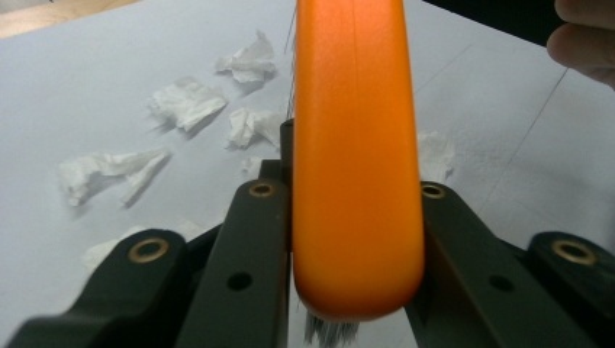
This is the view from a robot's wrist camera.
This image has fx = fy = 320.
Any idea how far the surface at (475,208) is from the surface at (279,32)?
[A] 0.388m
[B] 0.248m
[C] 0.159m
B
whether the surface at (570,105) is farther from the viewer than the surface at (486,158)
[A] No
[B] Yes
B
How far back from the lens is the surface at (279,32)?
[A] 0.222m
[B] 0.324m
B
What's the straight distance from the surface at (121,173) over to the surface at (570,105)?
[A] 0.374m
[B] 1.245m
[C] 2.272m
[D] 0.682m
A
